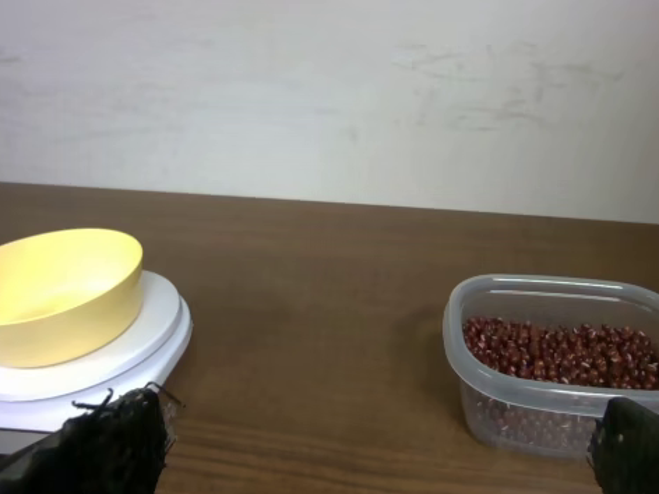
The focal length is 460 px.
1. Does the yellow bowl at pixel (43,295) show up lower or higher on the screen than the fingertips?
higher
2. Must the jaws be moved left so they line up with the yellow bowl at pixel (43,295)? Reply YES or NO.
YES
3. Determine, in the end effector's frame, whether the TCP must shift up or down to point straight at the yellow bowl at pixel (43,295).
down
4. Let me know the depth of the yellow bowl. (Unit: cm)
34.1 centimetres
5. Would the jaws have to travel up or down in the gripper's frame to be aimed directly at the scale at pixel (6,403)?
down
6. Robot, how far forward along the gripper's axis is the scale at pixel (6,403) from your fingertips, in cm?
14.0 centimetres
